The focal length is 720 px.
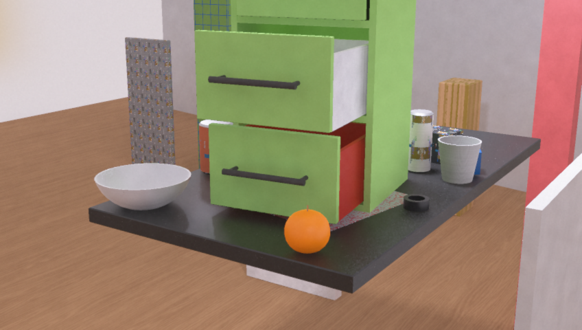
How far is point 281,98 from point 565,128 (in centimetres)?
147.8

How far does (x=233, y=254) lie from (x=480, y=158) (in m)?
0.66

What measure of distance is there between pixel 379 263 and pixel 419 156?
487mm

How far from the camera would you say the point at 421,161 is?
1.57 metres

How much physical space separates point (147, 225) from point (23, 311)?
5.626 ft

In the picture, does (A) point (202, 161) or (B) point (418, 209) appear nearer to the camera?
(B) point (418, 209)

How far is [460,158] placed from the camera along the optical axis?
1.49m

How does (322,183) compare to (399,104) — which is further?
(399,104)

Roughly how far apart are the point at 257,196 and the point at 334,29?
1.473 ft

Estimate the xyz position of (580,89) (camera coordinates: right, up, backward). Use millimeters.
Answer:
(945, 248, -2358)

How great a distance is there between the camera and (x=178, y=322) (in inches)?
104.86

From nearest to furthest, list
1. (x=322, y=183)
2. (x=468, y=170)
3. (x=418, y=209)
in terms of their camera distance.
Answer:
(x=322, y=183), (x=418, y=209), (x=468, y=170)

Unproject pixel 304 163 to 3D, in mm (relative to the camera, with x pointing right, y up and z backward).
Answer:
(23, 3, -1229)

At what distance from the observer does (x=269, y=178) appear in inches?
48.23

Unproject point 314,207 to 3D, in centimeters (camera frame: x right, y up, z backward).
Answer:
(4.1, -7.3, -124.1)

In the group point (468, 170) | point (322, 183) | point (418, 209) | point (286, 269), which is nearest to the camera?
point (286, 269)

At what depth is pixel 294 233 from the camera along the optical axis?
1.11 metres

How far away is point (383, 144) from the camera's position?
135.9cm

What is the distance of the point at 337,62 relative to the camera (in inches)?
45.50

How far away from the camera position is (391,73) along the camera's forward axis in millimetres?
1354

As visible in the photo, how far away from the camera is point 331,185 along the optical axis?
3.993 ft

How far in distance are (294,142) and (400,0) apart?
35.6 cm
